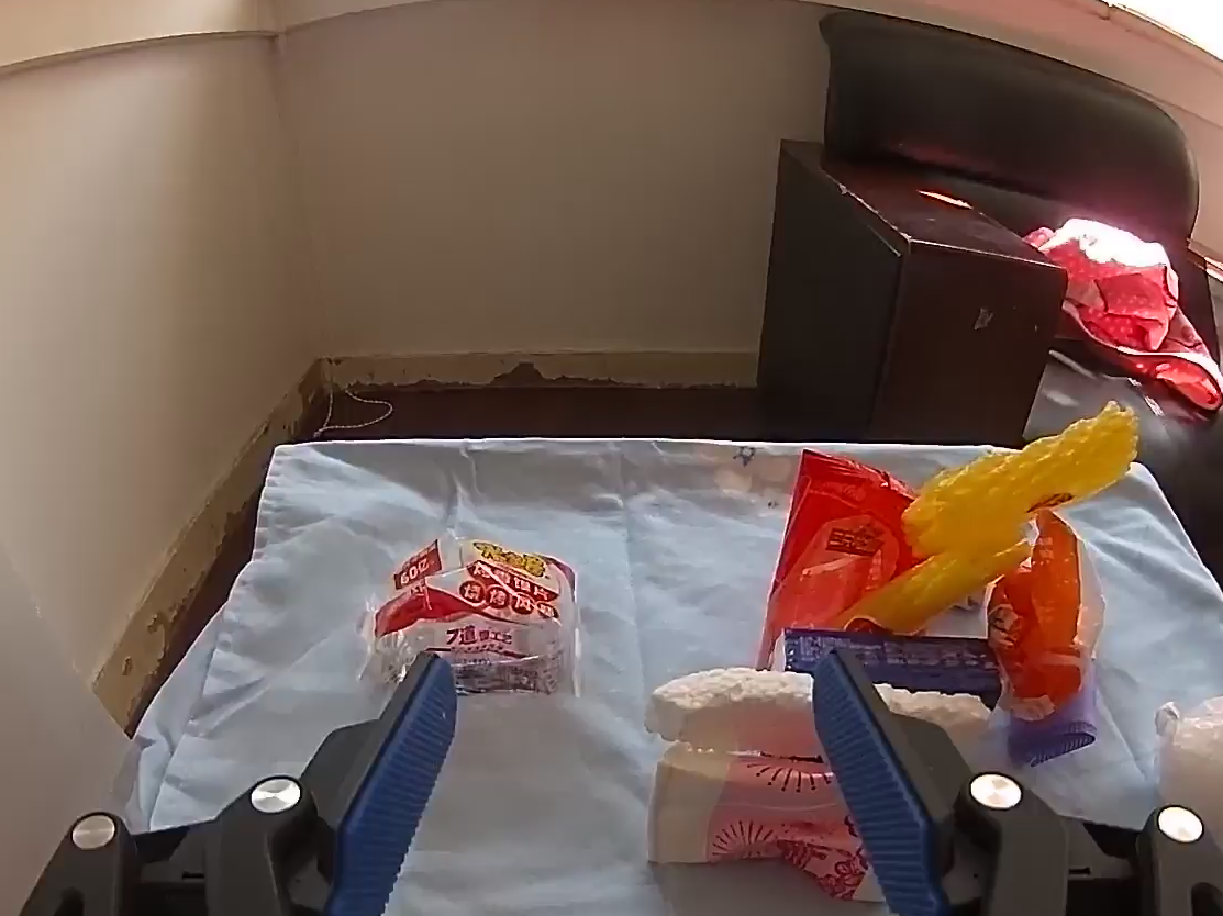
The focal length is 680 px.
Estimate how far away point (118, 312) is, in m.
0.70
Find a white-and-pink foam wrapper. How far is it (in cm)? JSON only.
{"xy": [743, 778], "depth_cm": 16.8}
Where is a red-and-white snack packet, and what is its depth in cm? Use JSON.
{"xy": [480, 621], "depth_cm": 23.0}
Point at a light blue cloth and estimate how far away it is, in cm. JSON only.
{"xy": [535, 801], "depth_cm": 20.9}
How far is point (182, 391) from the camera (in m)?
0.88
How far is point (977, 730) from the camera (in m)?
0.17
